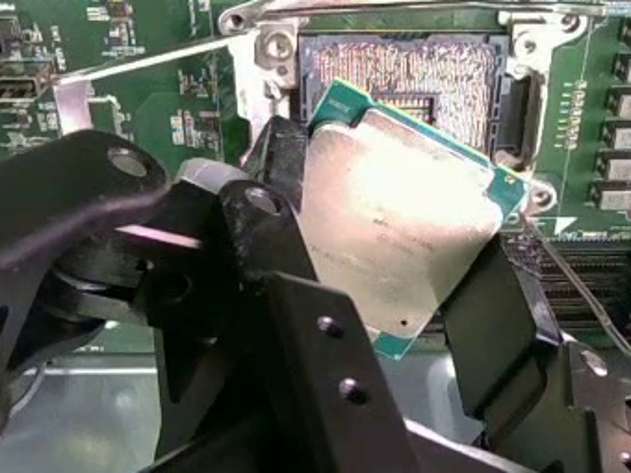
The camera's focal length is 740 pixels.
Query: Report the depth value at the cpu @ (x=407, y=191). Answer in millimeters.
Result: 143 mm
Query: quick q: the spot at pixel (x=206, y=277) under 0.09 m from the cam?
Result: nope
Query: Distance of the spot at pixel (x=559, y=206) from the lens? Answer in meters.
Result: 0.236 m
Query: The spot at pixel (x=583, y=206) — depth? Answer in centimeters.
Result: 23.6 cm
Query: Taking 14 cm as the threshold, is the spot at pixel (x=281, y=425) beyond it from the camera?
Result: nope
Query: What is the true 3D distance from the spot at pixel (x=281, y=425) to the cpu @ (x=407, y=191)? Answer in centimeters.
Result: 7.5 cm
